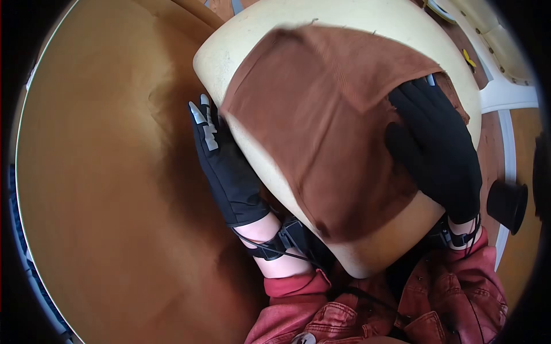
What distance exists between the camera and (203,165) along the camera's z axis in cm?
20.9

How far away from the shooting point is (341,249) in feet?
0.740

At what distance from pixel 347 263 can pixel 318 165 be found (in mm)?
167

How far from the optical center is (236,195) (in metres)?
0.228

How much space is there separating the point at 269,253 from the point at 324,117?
0.213 meters

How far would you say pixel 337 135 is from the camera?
7.57 inches

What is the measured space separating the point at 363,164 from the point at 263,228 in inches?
6.64

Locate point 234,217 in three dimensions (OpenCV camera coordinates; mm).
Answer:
(-63, 60, 238)

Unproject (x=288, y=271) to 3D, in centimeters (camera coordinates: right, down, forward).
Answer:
(1.6, 16.7, 27.3)

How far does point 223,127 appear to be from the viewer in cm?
27.0

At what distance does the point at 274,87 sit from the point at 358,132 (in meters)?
0.114

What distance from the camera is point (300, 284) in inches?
10.25

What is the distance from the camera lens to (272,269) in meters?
0.271

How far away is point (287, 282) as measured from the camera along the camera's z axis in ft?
0.861

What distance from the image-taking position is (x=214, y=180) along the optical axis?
0.711 ft

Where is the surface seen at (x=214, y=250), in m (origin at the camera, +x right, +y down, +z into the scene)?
(-0.108, 0.127, 0.263)

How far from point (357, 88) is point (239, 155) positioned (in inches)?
7.22

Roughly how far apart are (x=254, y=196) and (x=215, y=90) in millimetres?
177
